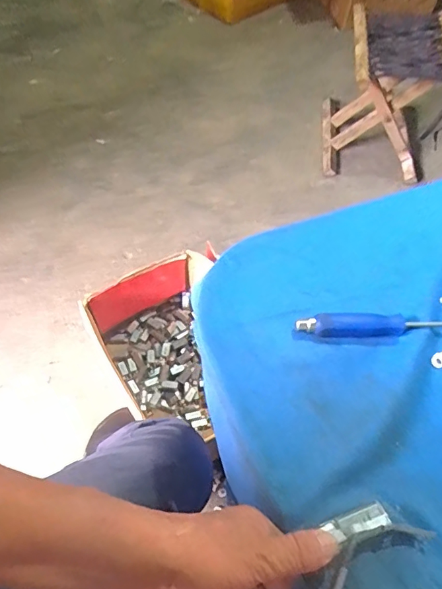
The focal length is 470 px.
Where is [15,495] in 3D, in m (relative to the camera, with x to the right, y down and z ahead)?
(-0.121, 0.119, 0.265)

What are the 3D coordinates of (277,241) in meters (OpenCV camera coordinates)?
(0.054, -0.051, 0.463)

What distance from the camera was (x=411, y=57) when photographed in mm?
1288

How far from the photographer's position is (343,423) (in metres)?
0.374

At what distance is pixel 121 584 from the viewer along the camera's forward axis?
26.2 cm

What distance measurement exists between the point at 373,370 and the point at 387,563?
146mm

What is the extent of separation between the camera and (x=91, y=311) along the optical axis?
998 millimetres

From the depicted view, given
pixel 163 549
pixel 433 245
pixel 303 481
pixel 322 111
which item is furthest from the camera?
pixel 322 111

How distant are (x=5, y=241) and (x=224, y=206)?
1.978 feet

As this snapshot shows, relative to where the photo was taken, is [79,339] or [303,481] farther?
[79,339]

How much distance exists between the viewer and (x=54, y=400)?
102.8 centimetres

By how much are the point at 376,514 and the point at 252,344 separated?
15.6cm

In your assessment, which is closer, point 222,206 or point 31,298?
point 31,298

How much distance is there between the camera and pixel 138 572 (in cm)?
25.8

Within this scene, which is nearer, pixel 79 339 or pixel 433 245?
pixel 433 245

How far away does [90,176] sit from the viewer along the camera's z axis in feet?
4.564

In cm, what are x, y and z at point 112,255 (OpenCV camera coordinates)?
(-28.8, -10.4, 124.5)

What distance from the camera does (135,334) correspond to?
110.1 centimetres

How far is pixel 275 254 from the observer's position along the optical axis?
0.455m

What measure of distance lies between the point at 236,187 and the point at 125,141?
0.394 meters

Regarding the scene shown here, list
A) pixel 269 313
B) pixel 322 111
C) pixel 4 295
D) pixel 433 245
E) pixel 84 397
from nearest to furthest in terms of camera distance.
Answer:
pixel 269 313, pixel 433 245, pixel 84 397, pixel 4 295, pixel 322 111

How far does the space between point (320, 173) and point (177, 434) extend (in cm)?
109.0

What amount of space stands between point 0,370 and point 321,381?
888 mm
